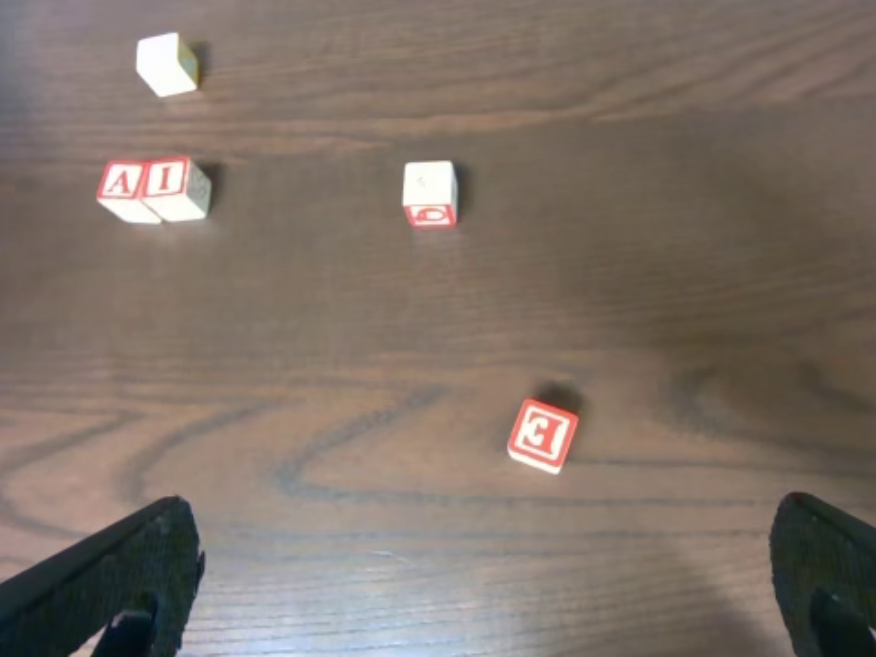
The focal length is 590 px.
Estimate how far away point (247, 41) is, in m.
0.463
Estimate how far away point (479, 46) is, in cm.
43.9
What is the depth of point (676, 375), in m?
0.345
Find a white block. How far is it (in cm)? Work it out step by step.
Position in the image: (166, 62)
Opposite edges: (137, 71), (196, 59)
Apparent size = sqrt((196 - 137)**2 + (71 - 59)**2) = 60 px
Physical size ~ 4.2 cm
Depth = focal length * physical size / apparent size = 590 * 4.2 / 60 = 41.3 cm
